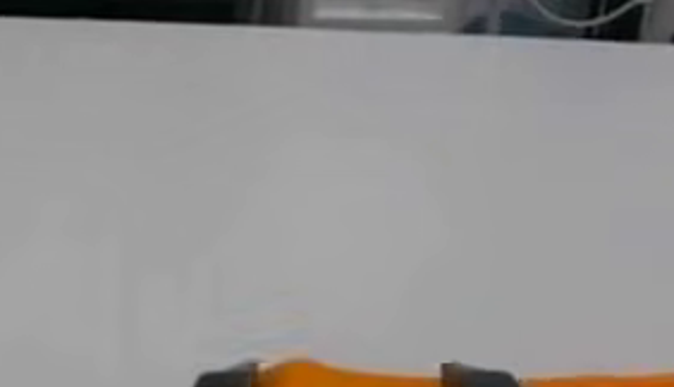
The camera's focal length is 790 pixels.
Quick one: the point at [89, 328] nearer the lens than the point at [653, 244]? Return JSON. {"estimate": true}
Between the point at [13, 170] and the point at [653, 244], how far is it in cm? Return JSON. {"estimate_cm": 25.7}
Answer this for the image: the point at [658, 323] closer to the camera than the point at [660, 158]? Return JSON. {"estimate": true}
